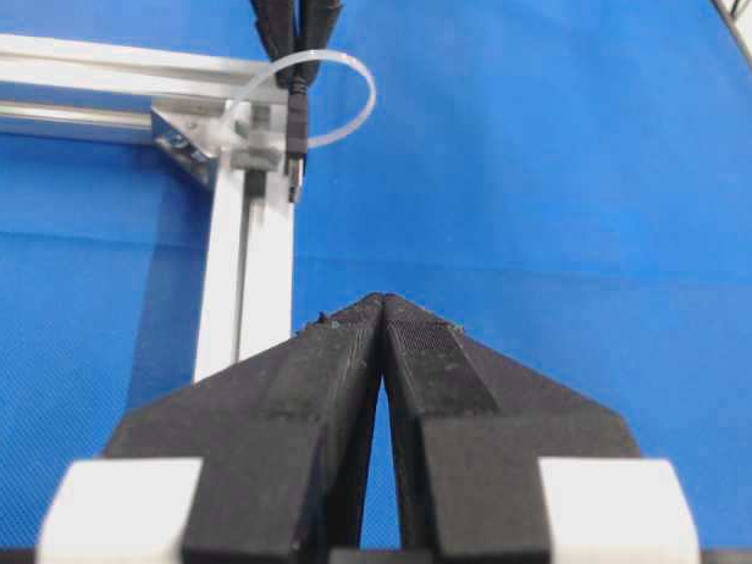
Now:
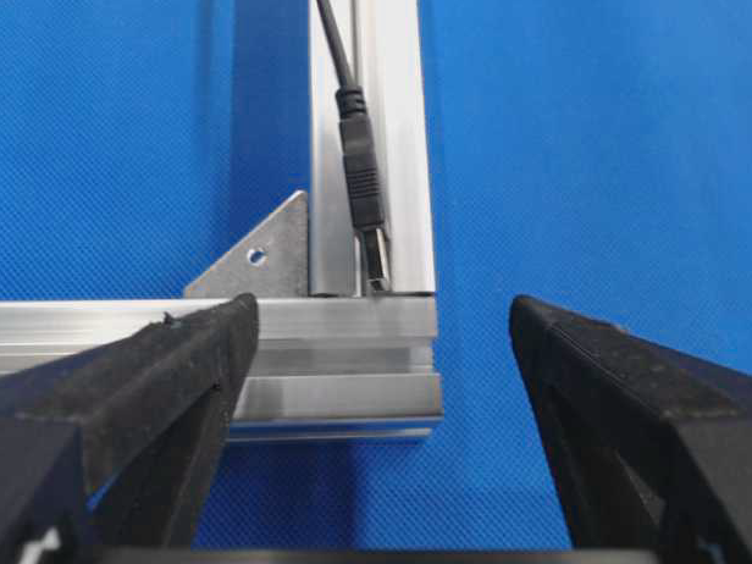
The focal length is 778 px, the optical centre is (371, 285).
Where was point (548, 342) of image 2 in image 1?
on the gripper
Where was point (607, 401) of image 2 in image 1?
on the gripper
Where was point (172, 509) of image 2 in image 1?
on the gripper
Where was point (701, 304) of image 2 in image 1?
out of view
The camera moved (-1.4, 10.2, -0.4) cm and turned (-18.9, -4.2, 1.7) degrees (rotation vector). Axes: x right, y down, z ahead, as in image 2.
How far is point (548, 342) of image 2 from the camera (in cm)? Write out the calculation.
Match in image 1: it moves with the camera, so can't triangulate
Estimated depth ≈ 13.1 cm
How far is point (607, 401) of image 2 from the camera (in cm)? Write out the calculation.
Match in image 1: it moves with the camera, so can't triangulate
Estimated depth ≈ 10.4 cm
